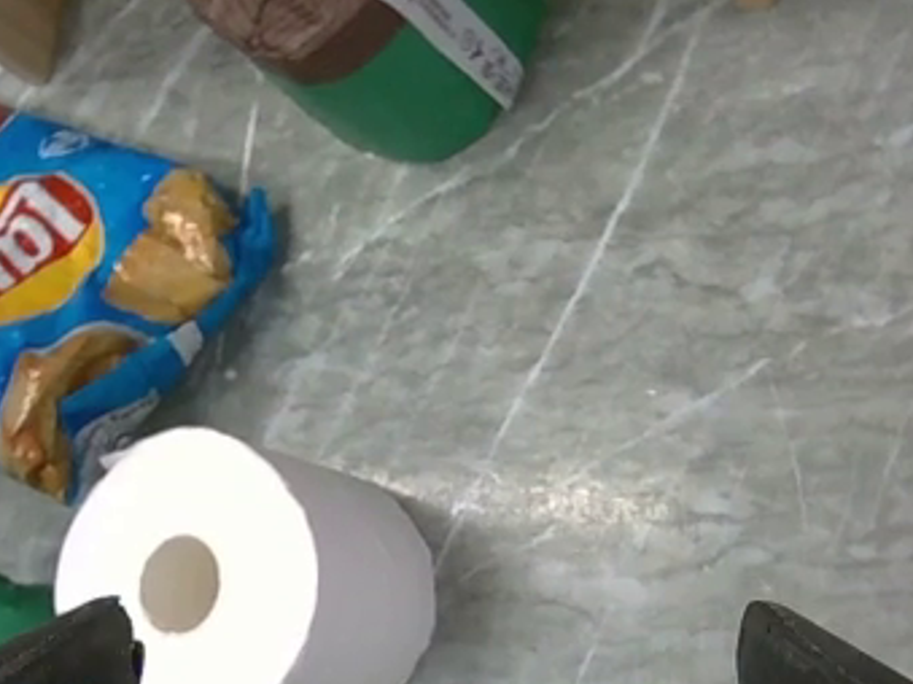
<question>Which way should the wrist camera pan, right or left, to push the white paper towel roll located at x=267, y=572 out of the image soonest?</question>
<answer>right</answer>
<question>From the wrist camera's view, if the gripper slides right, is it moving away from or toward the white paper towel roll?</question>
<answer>away from</answer>
